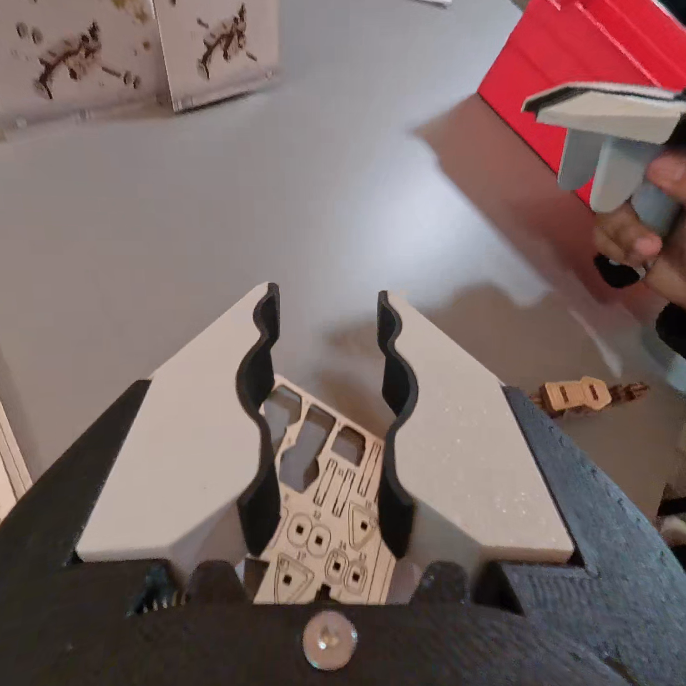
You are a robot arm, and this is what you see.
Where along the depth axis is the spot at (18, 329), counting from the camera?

18.3 centimeters.

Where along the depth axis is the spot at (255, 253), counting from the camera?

24.9 centimeters.

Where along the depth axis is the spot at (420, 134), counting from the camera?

37.0 centimeters.

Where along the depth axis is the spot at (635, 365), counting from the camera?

35.2 centimeters.

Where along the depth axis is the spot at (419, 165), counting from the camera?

34.9 centimeters.

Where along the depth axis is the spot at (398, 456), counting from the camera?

7.8 centimeters.

